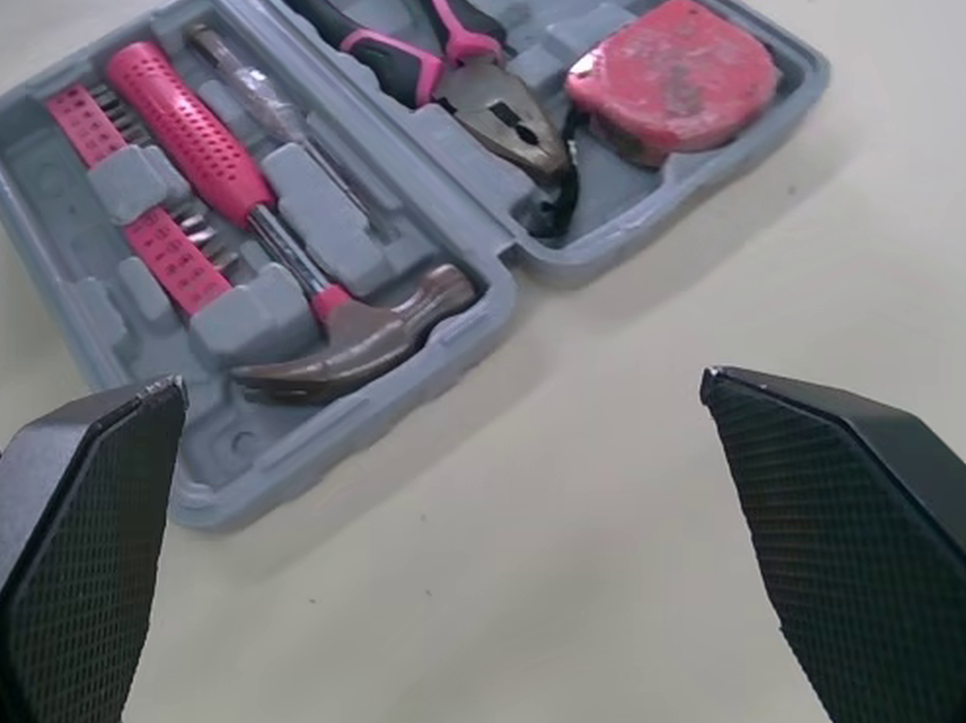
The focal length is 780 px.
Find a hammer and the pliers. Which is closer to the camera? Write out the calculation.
Hammer: pixel (372, 340), depth ≈ 22.7 cm
Pliers: pixel (489, 98), depth ≈ 26.5 cm
Comparison: 22.7 < 26.5
Closer to the camera: hammer
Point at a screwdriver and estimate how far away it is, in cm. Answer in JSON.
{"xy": [280, 118], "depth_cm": 27.8}
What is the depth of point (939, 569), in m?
0.061
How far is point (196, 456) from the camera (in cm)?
22.7
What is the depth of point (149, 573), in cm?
8.6
